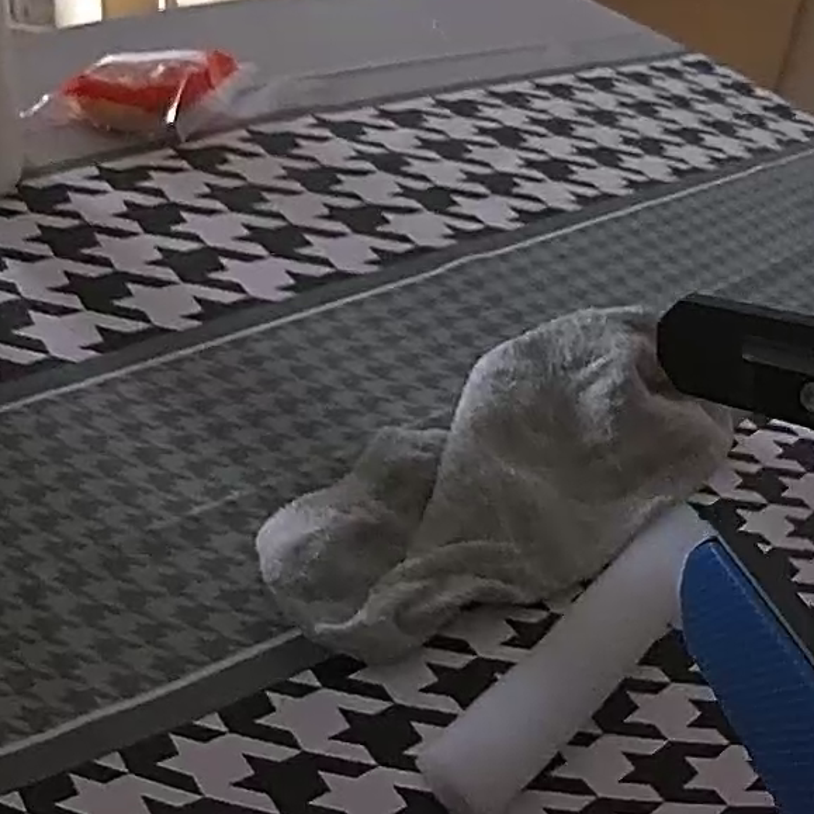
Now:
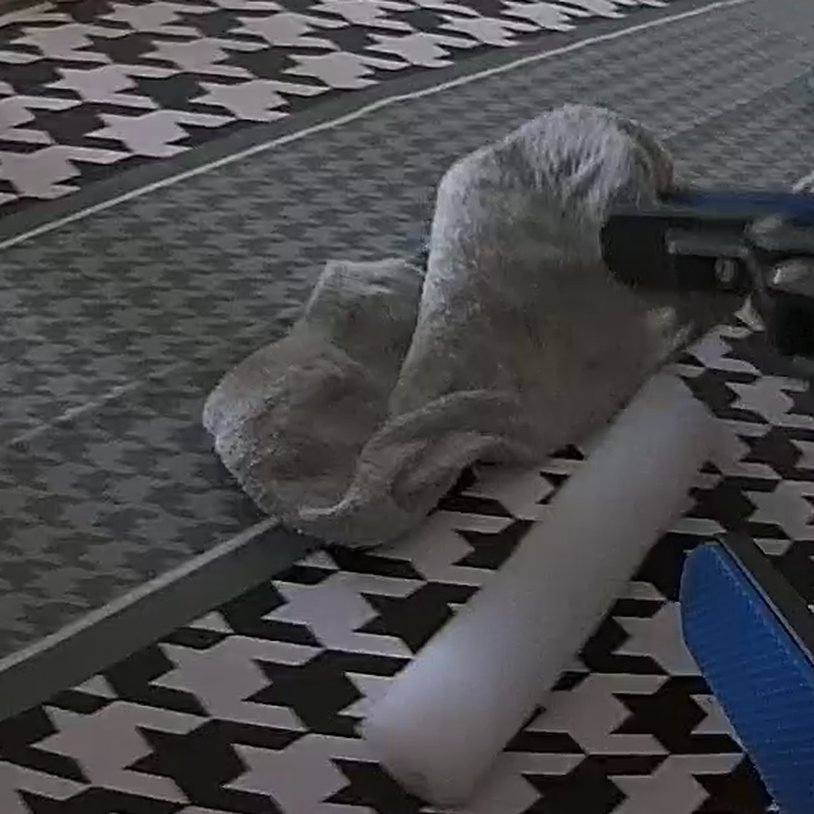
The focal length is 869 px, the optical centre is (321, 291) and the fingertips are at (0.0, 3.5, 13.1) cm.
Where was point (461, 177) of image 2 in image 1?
[482, 367]
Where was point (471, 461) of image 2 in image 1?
[467, 600]
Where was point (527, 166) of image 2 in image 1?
[543, 358]
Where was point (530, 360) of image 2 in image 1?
[529, 519]
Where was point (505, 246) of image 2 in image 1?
[511, 427]
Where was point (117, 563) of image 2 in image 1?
[190, 646]
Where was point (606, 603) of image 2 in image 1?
[612, 686]
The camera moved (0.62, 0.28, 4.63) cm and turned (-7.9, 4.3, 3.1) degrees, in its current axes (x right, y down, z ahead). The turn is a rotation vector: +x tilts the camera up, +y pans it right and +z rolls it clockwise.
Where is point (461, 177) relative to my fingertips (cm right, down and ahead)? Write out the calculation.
In image 1: (482, 367)
Lens distortion: too large to triangulate
Depth by eye: about 20.2 cm
Right of the camera = (x - centre x) * depth / focal length = (461 - 321) * 20.2 / 869 = 3.3 cm
Down from the camera = (y - centre y) * depth / focal length = (177 - 291) * 20.2 / 869 = -2.6 cm
From the fingertips = (right, down, depth) - fingertips = (3.3, -2.6, 20.2) - (0.0, 3.5, 13.1) = (3.3, -6.1, 7.1) cm
Between the fingers? no
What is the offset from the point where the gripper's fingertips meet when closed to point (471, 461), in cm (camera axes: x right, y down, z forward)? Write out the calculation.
In image 1: (467, 600)
Lens distortion: too large to triangulate
Depth by eye: about 17.0 cm
Right of the camera = (x - centre x) * depth / focal length = (471 - 321) * 17.0 / 869 = 2.9 cm
Down from the camera = (y - centre y) * depth / focal length = (461 - 291) * 17.0 / 869 = 3.3 cm
From the fingertips = (right, down, depth) - fingertips = (2.9, 3.3, 17.0) - (0.0, 3.5, 13.1) = (2.9, -0.2, 3.9) cm
Between the fingers? no
